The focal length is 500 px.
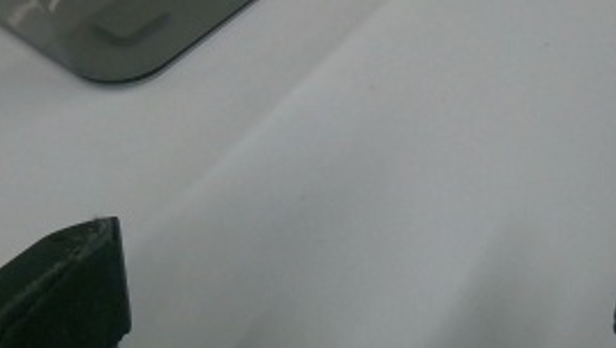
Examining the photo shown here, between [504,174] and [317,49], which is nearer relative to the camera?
[504,174]

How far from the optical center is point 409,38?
192 millimetres

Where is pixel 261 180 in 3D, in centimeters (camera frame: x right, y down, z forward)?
(-1.4, 0.2, 15.4)

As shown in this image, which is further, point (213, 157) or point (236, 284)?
point (213, 157)

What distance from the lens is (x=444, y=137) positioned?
0.16 m

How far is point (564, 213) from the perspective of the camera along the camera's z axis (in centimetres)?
14.8

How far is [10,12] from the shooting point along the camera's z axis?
19.5cm

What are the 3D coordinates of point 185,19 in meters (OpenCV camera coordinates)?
(-0.046, -0.058, 0.194)

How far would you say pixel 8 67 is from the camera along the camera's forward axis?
18.0 centimetres

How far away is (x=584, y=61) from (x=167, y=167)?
0.16m

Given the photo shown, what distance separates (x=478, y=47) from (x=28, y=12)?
0.17 m

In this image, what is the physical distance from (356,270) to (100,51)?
12.1 centimetres

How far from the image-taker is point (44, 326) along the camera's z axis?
0.07 meters

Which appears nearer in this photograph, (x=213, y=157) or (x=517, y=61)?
(x=213, y=157)

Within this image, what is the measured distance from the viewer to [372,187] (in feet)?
0.50

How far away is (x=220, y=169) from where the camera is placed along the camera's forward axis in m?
0.16

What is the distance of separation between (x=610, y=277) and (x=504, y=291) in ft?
0.10

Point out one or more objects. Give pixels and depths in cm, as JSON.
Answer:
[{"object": "box", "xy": [116, 5], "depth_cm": 19.9}]
